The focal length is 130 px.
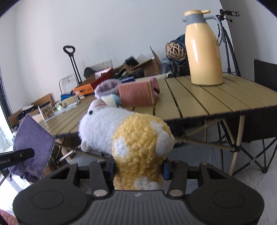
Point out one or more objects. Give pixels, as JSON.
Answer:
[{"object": "black chair", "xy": [266, 76]}]

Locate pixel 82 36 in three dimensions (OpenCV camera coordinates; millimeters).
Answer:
(-633, -986, 1089)

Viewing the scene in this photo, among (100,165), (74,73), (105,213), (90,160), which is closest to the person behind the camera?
(105,213)

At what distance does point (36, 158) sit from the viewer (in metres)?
0.193

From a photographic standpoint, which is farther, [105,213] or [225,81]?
[225,81]

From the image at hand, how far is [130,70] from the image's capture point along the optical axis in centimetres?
90.2

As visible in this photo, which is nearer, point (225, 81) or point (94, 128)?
point (94, 128)

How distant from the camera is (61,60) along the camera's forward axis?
48.23 inches

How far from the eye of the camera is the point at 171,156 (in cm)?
84.1

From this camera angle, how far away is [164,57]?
3.734 ft

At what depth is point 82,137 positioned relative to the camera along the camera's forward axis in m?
0.131

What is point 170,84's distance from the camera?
56.2 centimetres

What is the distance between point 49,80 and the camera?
4.409ft

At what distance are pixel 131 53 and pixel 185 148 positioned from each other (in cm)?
102.5

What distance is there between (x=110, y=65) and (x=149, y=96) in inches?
43.87

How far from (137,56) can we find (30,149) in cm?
125.0

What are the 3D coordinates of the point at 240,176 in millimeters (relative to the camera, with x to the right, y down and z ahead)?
(570, 289, 513)

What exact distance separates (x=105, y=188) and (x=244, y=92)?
1.453 feet
